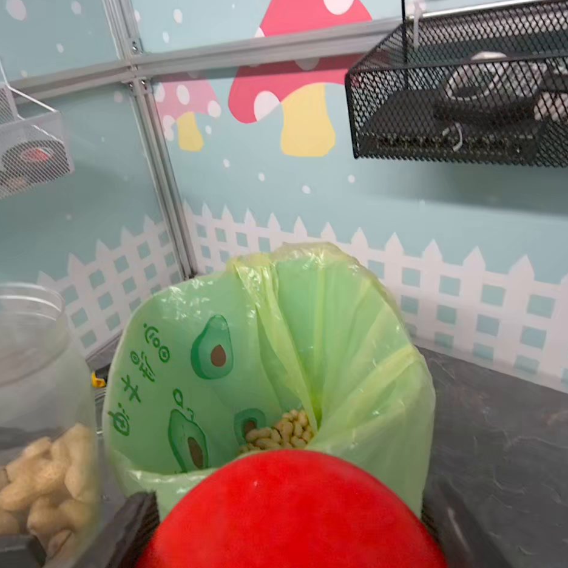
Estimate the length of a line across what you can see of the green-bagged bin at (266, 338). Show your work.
True span ≈ 22.5 cm
Edges: (108, 379), (430, 378)
Span in the image = √((430 - 108)² + (379 - 378)²) = 322 px
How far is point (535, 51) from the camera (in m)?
0.393
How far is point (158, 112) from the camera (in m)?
0.829
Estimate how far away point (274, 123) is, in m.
0.684
